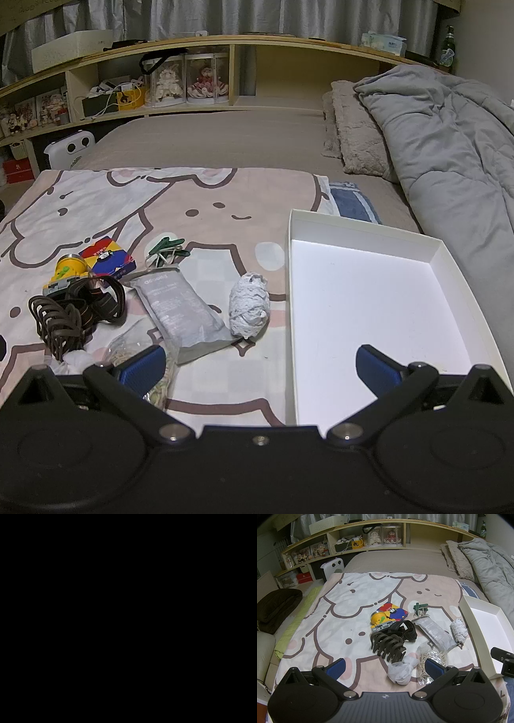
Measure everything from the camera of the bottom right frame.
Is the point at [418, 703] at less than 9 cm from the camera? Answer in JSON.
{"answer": true}
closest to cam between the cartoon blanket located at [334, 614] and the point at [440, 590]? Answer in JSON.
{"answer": "cartoon blanket located at [334, 614]"}
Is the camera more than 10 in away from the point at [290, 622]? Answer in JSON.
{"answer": true}
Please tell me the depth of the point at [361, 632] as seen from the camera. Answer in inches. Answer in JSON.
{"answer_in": 14.2}
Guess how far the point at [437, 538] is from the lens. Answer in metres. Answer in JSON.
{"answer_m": 0.919}
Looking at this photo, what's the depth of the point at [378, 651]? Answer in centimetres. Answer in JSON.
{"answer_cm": 30.2}
